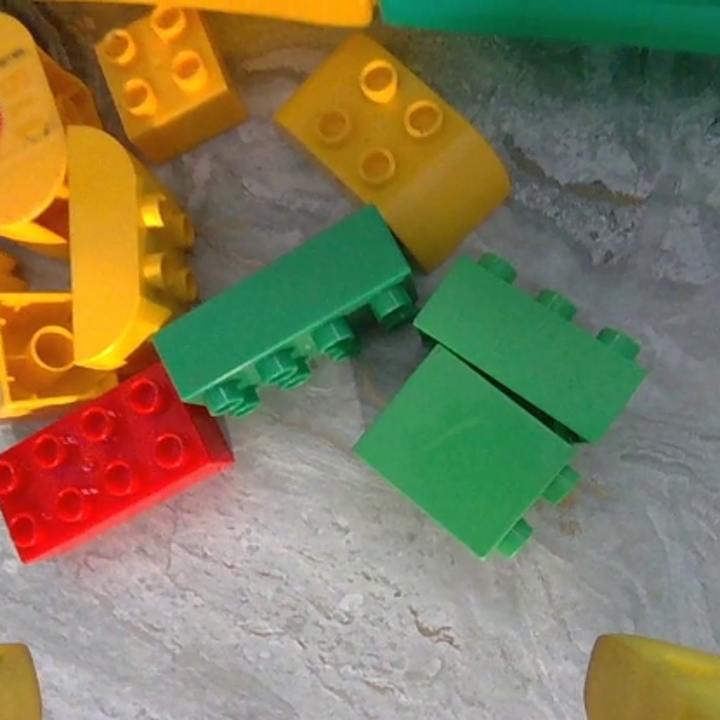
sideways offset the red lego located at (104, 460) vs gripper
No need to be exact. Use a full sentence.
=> Relative to the jaws, the side-to-side position of the red lego located at (104, 460) is 0.06m left.
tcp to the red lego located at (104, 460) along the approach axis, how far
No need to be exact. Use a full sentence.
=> To be level with the red lego located at (104, 460), the gripper must still advance 0.09m.
